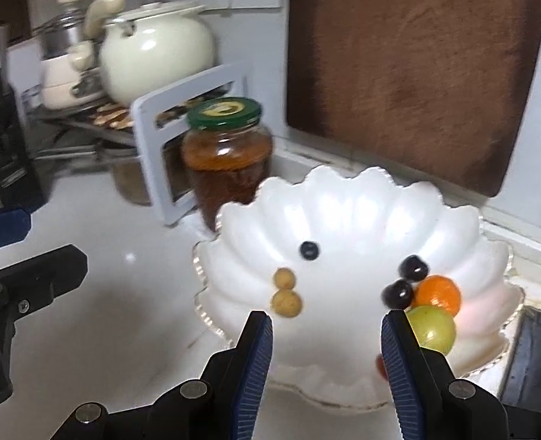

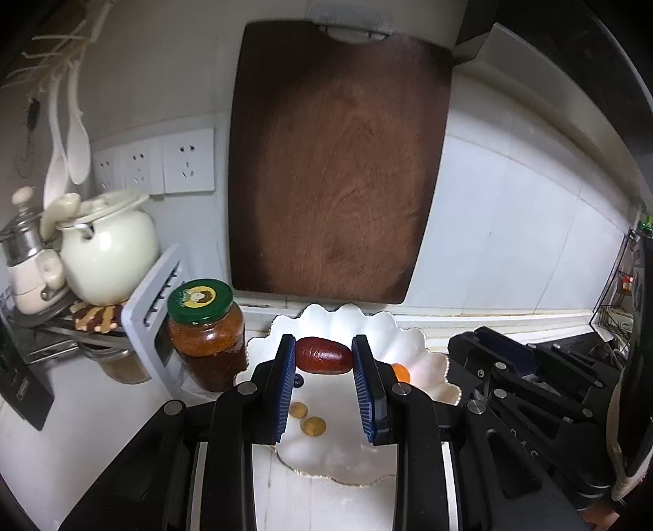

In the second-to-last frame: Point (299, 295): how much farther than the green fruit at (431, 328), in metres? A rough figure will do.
0.07
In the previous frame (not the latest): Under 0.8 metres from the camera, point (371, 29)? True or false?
True
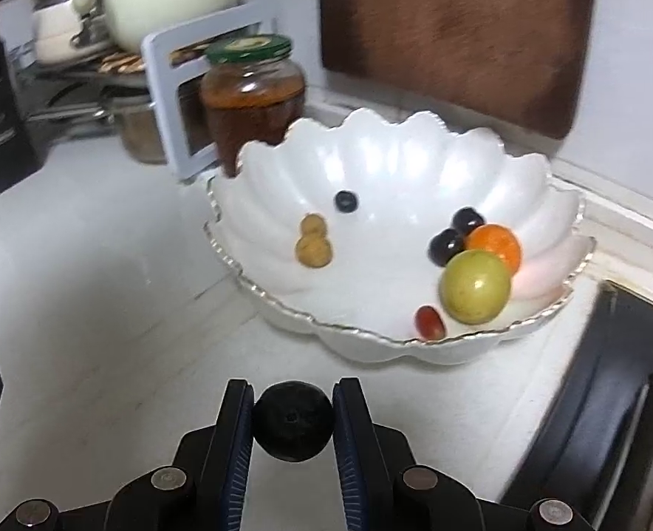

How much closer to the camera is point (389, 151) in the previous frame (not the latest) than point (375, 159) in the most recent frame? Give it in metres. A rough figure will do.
0.16
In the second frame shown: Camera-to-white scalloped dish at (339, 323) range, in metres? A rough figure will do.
0.40
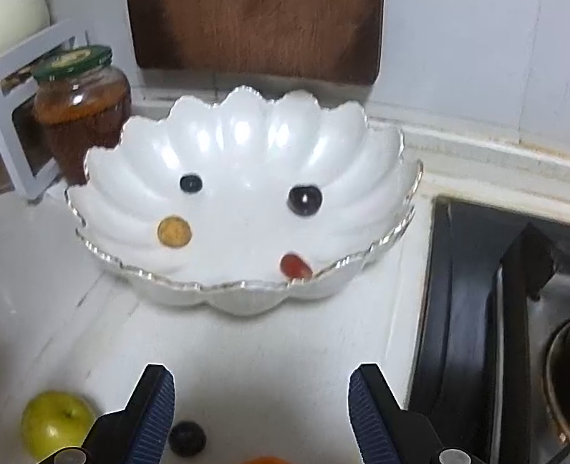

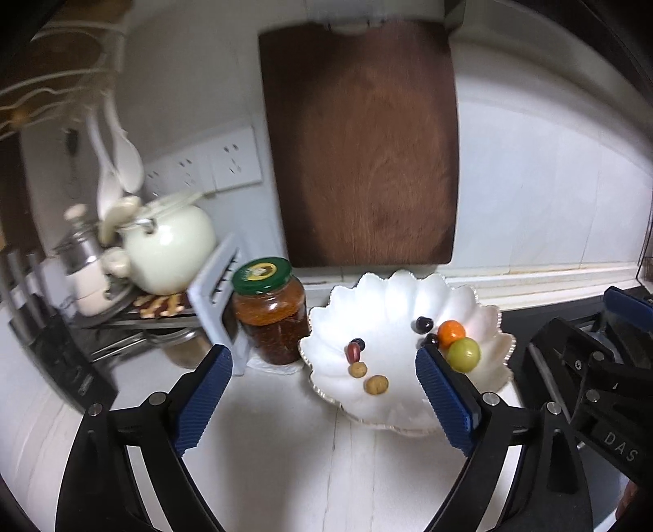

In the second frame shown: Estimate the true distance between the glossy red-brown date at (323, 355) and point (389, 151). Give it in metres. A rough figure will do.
0.26
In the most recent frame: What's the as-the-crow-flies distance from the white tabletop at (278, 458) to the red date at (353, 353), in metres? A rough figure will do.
0.18
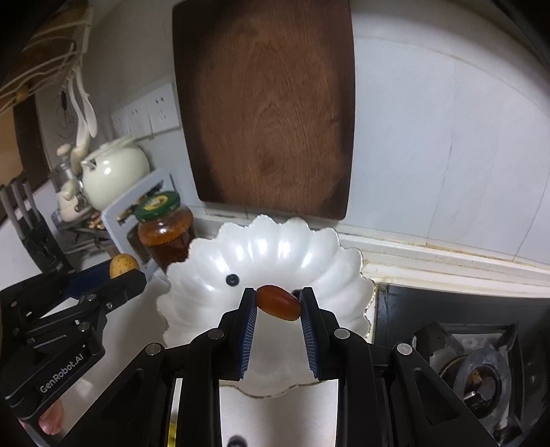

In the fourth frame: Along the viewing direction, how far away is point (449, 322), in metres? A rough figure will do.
0.30
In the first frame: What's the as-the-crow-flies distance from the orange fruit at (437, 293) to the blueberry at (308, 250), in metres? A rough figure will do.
0.14
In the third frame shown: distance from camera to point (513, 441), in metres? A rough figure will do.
0.24
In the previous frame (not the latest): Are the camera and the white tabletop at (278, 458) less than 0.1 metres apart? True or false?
False
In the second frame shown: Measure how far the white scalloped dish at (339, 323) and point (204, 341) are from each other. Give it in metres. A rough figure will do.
0.22
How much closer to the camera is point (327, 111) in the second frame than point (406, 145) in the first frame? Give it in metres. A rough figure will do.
0.10
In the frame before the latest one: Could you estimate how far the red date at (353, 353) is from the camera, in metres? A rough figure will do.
0.34
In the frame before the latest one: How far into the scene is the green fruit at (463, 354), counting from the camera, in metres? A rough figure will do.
0.28
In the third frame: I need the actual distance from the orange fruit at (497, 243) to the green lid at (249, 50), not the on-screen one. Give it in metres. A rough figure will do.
0.26
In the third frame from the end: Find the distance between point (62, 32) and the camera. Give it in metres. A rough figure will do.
0.42
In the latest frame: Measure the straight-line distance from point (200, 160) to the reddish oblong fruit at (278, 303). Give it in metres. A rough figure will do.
0.30
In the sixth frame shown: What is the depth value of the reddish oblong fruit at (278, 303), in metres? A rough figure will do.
0.11
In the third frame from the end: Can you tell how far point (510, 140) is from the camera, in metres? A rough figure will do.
0.41
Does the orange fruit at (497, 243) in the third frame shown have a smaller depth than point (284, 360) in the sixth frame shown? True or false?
False
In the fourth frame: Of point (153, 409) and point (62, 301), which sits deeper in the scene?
point (62, 301)
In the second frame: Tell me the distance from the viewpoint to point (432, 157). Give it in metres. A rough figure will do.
0.27
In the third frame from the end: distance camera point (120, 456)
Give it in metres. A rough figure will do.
0.07
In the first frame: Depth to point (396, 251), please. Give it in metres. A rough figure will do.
0.38
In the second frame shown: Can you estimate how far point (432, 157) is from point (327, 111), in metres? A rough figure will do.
0.14
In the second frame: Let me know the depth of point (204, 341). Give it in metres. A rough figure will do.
0.25
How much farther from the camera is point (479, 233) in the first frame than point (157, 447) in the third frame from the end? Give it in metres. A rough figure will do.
0.23
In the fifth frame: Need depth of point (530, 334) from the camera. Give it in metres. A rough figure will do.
0.31
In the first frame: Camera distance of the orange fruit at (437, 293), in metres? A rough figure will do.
0.28
